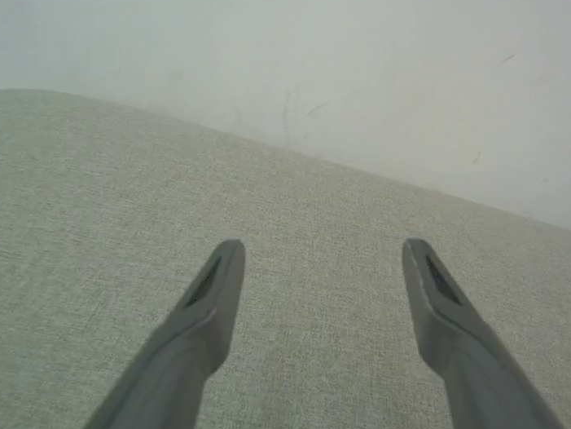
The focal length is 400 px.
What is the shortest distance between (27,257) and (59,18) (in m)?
0.397

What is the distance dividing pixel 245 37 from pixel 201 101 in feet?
0.345

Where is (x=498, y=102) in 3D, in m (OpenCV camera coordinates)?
(0.262, -0.138, 0.462)

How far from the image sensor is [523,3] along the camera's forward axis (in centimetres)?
39.3

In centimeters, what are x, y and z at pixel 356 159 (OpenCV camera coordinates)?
(9.7, -7.5, 54.5)

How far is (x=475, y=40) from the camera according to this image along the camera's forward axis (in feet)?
1.396

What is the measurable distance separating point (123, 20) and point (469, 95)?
425 millimetres

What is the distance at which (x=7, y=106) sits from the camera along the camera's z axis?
1.190ft

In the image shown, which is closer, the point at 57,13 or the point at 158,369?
the point at 158,369

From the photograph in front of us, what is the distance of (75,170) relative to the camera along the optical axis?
0.959ft

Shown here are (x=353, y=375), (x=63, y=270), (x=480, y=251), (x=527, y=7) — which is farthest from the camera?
(x=527, y=7)

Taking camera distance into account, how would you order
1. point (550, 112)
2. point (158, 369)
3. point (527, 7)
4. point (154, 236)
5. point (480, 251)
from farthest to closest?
point (550, 112), point (527, 7), point (480, 251), point (154, 236), point (158, 369)

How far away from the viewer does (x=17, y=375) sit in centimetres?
17.6

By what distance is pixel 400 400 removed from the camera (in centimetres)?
18.8

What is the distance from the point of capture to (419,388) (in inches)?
7.61

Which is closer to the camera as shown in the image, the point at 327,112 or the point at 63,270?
the point at 63,270

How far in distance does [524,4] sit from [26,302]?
50.1cm

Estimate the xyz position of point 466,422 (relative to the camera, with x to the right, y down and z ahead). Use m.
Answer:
(0.030, 0.035, 0.065)

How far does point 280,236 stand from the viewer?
0.269 meters

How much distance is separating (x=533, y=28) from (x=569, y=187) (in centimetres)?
23.7

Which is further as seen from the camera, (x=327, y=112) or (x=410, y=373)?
(x=327, y=112)

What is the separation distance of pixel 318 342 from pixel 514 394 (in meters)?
0.152

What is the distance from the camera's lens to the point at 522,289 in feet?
0.888
